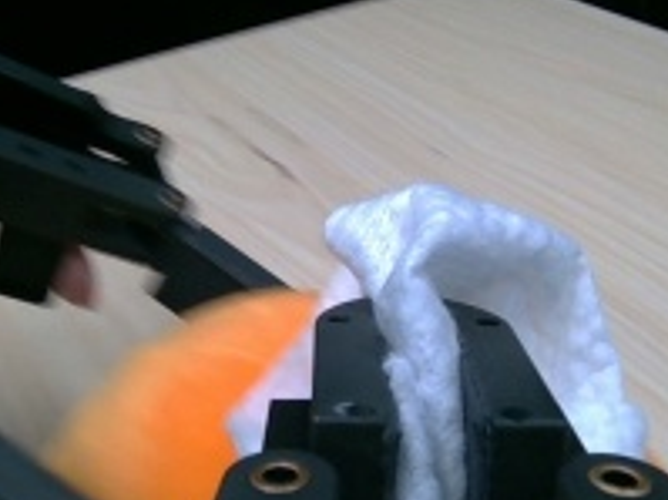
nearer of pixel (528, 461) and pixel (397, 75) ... pixel (528, 461)
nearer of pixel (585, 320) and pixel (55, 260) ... pixel (585, 320)
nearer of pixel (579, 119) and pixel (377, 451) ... pixel (377, 451)
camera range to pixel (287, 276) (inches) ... 12.8
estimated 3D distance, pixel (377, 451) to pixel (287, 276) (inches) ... 10.0
